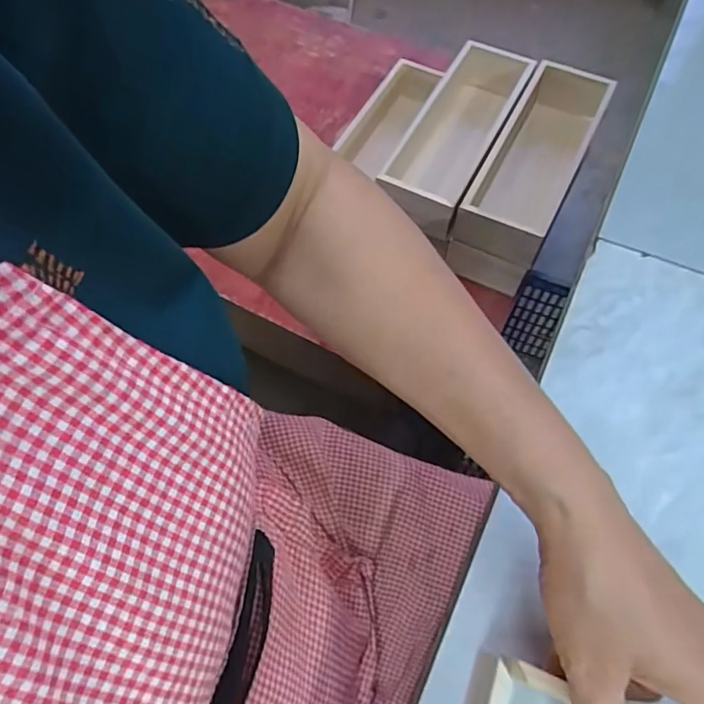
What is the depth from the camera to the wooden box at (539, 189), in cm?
68.7
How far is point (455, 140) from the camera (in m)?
0.66
